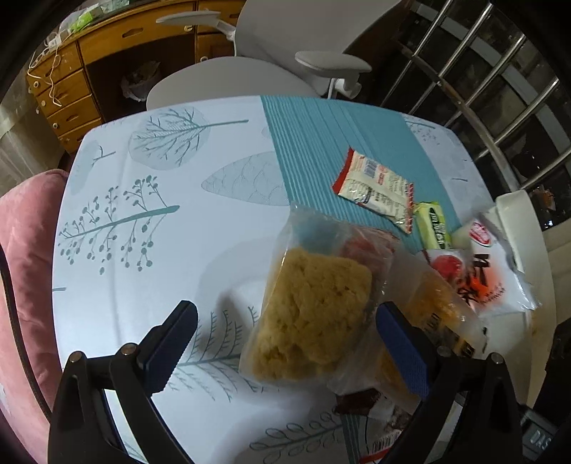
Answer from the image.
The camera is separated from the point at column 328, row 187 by 19cm.
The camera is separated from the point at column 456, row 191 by 25cm.
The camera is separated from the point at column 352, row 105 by 26cm.
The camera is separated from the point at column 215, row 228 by 16cm.
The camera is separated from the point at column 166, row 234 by 15cm.
